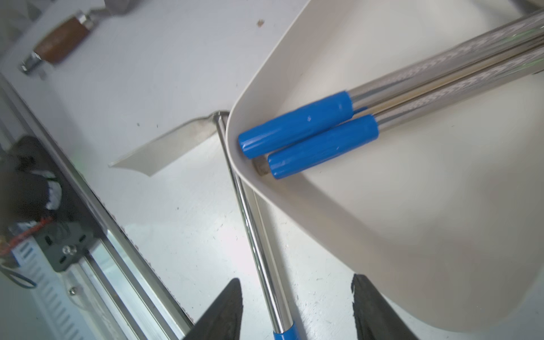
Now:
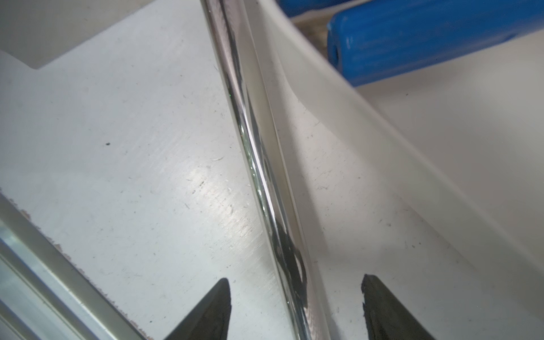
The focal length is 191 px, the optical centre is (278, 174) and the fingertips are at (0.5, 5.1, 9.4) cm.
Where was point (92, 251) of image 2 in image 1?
[166, 266]
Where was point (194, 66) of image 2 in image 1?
[219, 167]
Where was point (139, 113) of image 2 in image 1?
[193, 192]
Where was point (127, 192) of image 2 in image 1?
[185, 232]
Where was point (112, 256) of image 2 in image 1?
[175, 268]
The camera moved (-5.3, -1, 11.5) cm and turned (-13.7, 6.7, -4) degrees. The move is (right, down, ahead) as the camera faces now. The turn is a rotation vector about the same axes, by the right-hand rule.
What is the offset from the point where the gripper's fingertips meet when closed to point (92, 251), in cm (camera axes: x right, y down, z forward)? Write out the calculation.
Match in image 1: (166, 266)
Lens distortion: small
Corrected for the turn = (166, 266) rotated by (13.7, -6.7, 4) degrees = (139, 211)
Disparity in x = 139 - 92 = 47 px
Pixels from centre = 139 - 278 = -139 px
Depth = (focal length × move right - pixels from centre × move ahead) / disparity = (191 × (-5.3) - (-139) × 11.5) / 47 = (-1012.3 - (-1598.5)) / 47 = 586.2 / 47 = 12.5 cm
Right of the camera ≈ -12.3 cm
Down from the camera ≈ 4.7 cm
Offset = (right, down, depth) - fingertips = (-12.3, 4.7, 12.5) - (0.5, 5.1, 9.4) = (-12.8, -0.4, 3.1) cm
Between the fingers? no
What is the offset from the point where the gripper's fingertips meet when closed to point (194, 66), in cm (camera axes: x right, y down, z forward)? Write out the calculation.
Match in image 1: (219, 167)
Lens distortion: small, but non-square pixels can throw off triangulation
Estimated depth ≈ 12.2 cm
Right of the camera ≈ -5.4 cm
Down from the camera ≈ -6.5 cm
Offset = (right, down, depth) - fingertips = (-5.4, -6.5, 12.2) - (0.5, 5.1, 9.4) = (-5.9, -11.6, 2.8) cm
Between the fingers? no
